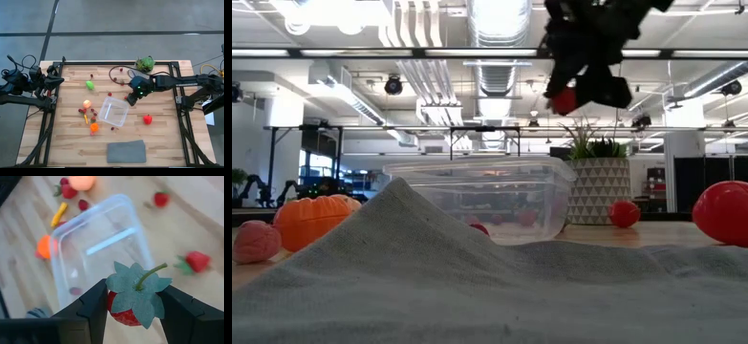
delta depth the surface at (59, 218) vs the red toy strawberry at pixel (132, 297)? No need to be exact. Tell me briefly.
About 28cm further away.
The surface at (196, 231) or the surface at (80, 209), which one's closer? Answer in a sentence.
That's the surface at (196, 231).
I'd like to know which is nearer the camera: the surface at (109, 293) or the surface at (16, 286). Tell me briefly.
Looks like the surface at (109, 293).
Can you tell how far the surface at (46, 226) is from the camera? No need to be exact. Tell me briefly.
Roughly 39cm from the viewpoint.
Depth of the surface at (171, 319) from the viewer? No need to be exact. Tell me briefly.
8cm or so.
